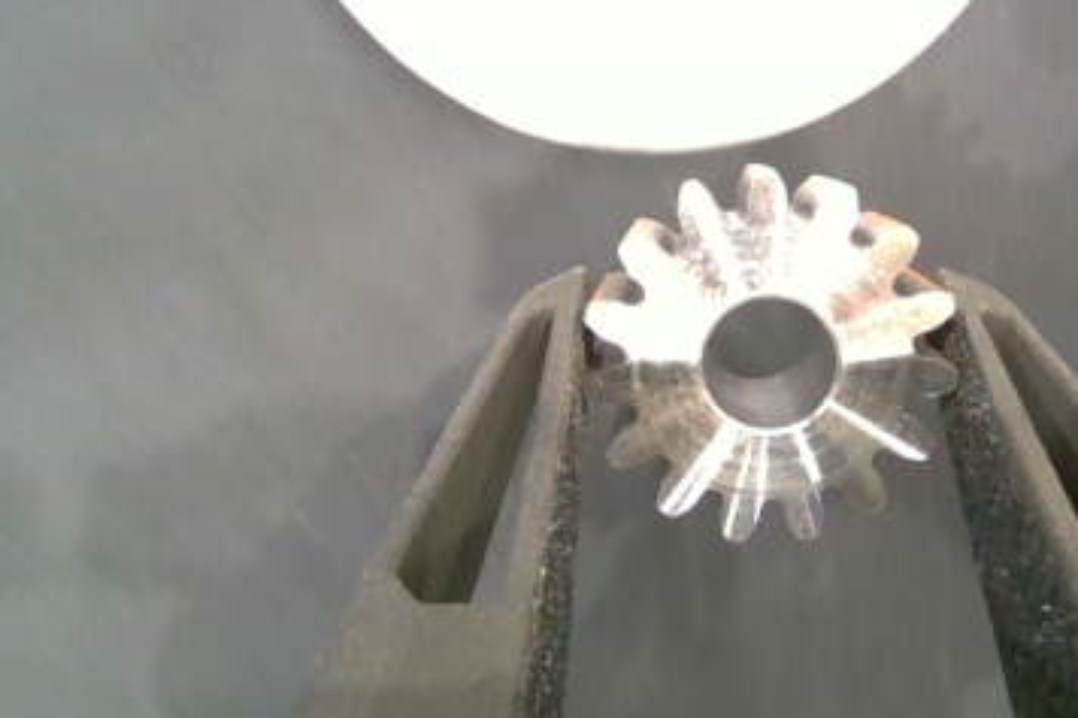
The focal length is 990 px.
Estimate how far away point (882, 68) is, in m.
0.164
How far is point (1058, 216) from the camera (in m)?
0.172
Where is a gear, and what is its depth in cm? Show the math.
Location: (806, 295)
Edge pixels: (763, 164), (777, 500)
Span in the image = √((777 - 763)² + (500 - 164)²) = 336 px
True span ≈ 3.8 cm
Distance = focal length × true span / span in the image = 990 × 3.8 / 336 = 11.2 cm
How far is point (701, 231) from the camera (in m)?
0.109
